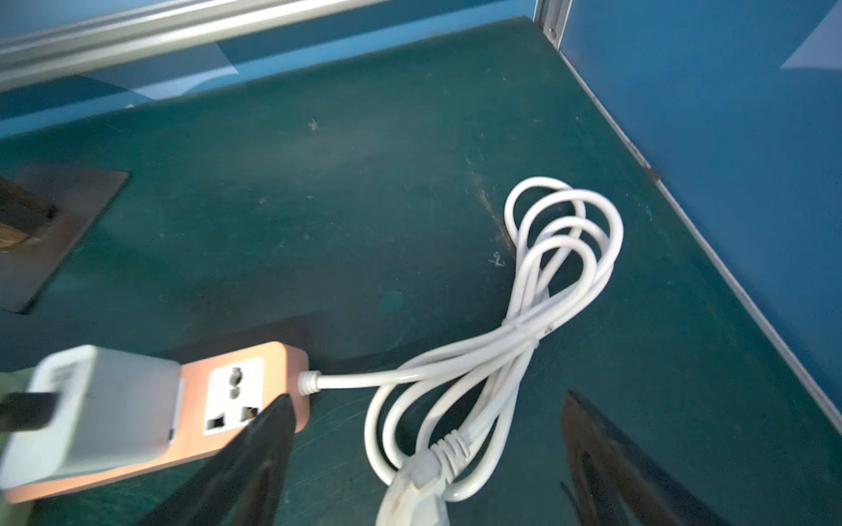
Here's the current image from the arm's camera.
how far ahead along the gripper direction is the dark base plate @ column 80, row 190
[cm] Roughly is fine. roughly 23 cm
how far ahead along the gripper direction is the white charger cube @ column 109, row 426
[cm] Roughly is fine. roughly 3 cm
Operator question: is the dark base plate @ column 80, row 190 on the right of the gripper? no
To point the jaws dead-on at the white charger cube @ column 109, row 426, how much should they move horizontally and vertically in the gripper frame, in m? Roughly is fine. left by 0.15 m, down by 0.05 m
